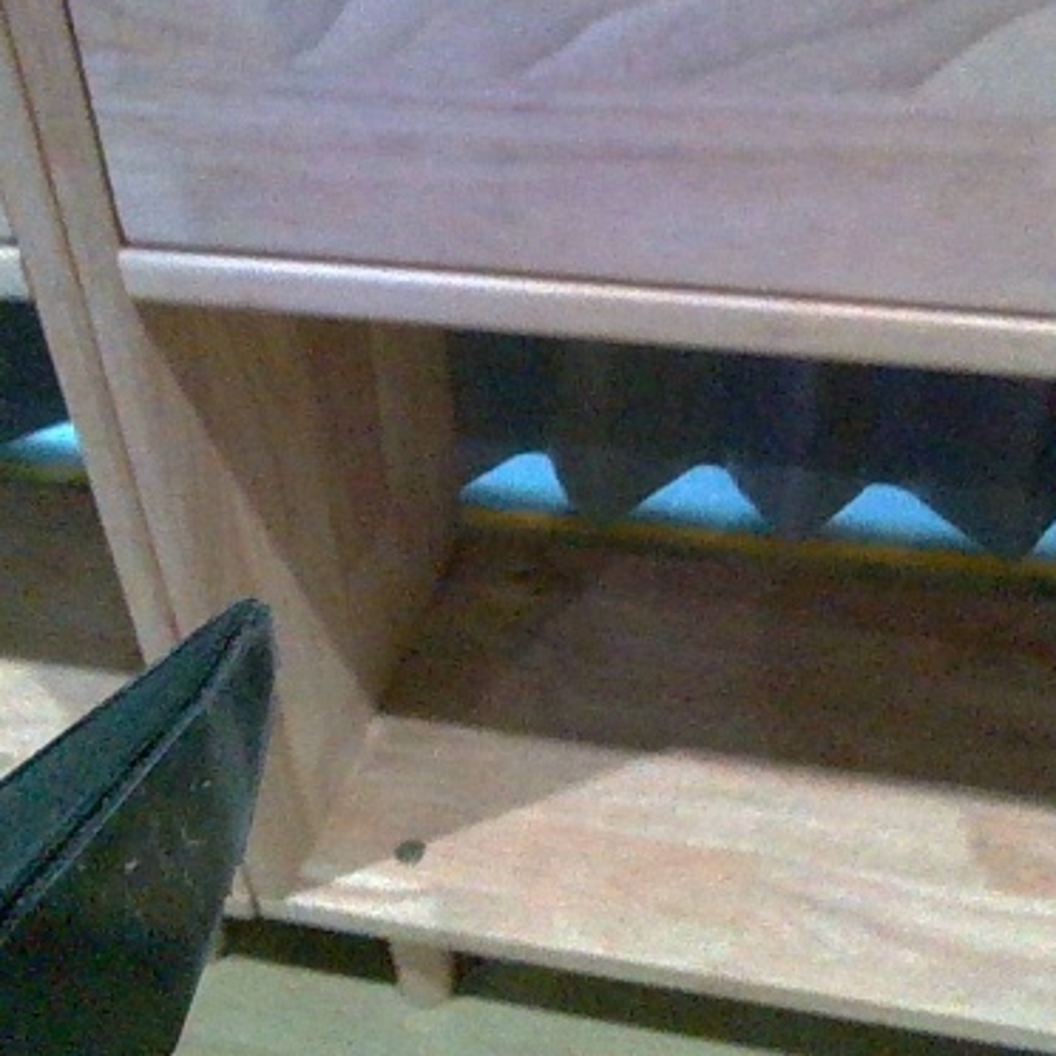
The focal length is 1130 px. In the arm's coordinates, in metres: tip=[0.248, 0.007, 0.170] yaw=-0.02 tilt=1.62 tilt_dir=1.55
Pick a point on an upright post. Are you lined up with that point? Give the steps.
Upright post: at (44, 202)
Going straight down, the gripper lands: below the image
Error right in the image ≈ -0.205 m
Error up in the image ≈ 0.275 m
Image right, in the arm's axes = (cos(yaw), sin(yaw)) = (cos(-0.02), sin(-0.02)) = (1.000, -0.020)
Image up, in the arm's axes = (-sin(yaw), cos(yaw)) = (0.020, 1.000)
Move = error right × image right + error up × image up = -0.205 × (1.000, -0.020) + 0.275 × (0.020, 1.000) = (-0.199, 0.279) m
Goal = tip + move = (0.248, 0.007) + (-0.199, 0.279) = (0.049, 0.286) m
Distance to move = √((-0.199)² + 0.279²) = 0.343 m
Lined up (within 0.02 m)? 0.343 ≥ 0.02, so no
